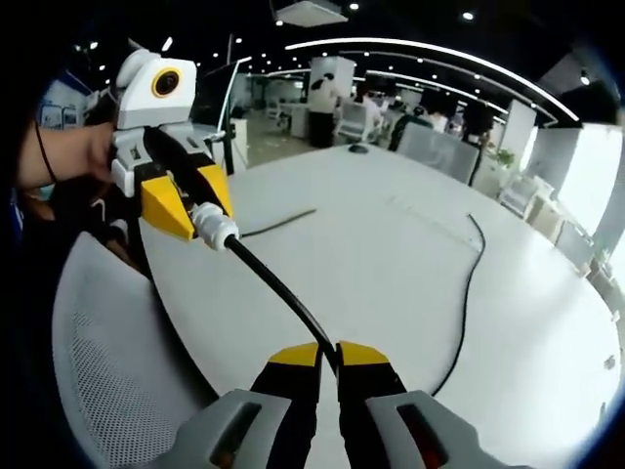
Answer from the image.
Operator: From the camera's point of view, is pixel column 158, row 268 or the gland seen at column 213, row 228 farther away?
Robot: pixel column 158, row 268
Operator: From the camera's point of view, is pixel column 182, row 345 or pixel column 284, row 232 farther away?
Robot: pixel column 284, row 232
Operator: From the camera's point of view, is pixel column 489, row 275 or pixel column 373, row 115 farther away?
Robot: pixel column 373, row 115
